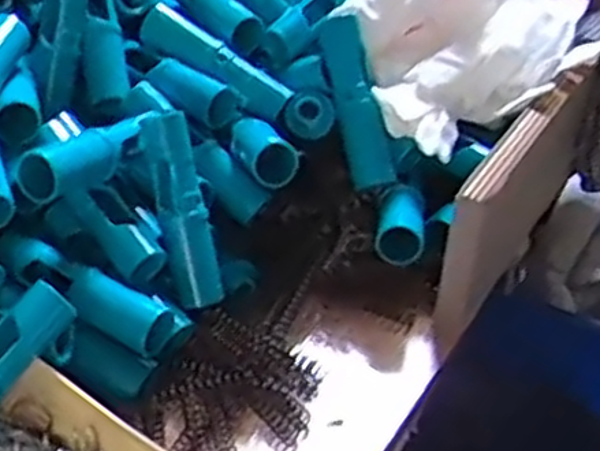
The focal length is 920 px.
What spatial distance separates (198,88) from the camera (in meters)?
0.619

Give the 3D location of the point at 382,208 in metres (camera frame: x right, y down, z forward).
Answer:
(0.057, -0.012, 0.646)

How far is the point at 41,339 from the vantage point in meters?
0.474

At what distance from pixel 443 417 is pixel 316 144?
1.454 ft

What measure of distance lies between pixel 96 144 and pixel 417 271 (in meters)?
0.224

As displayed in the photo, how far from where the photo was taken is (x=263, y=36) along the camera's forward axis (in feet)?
2.192

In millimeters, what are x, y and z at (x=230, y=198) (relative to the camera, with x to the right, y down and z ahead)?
(-47, -18, 610)

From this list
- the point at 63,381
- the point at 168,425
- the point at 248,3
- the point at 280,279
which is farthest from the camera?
the point at 248,3

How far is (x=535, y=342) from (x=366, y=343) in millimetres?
254

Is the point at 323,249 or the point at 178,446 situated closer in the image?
the point at 178,446

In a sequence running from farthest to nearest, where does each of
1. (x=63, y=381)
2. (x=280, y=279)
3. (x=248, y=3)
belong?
(x=248, y=3), (x=280, y=279), (x=63, y=381)

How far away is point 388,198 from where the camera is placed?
645 mm

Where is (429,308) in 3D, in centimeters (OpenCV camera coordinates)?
(8.5, 5.4, 61.6)

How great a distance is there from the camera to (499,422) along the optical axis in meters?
0.963

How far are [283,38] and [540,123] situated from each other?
0.615 ft

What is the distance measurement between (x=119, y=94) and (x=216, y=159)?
0.272 ft

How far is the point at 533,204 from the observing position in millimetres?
744

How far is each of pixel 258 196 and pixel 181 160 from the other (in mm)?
69

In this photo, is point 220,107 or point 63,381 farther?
point 220,107

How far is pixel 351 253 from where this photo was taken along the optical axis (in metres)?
0.599

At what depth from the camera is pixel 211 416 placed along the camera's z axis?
0.534 meters

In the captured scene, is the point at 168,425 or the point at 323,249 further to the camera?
the point at 323,249

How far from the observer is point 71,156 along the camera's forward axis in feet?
1.756
